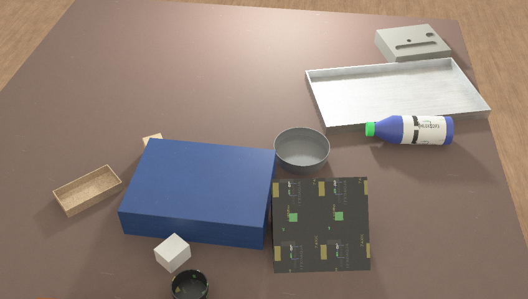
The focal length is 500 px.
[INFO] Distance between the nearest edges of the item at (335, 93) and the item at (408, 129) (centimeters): 0.5
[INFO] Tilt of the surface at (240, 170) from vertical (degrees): 90
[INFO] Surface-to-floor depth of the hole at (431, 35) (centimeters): 0.7
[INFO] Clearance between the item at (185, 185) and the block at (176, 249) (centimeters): 0.8
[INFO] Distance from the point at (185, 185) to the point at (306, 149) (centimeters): 27.7
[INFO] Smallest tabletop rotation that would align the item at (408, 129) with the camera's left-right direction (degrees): 2
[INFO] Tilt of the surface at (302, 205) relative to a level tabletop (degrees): 43
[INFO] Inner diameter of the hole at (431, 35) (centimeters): 2.6
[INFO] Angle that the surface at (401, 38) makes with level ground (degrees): 0
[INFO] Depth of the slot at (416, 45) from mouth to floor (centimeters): 0.7
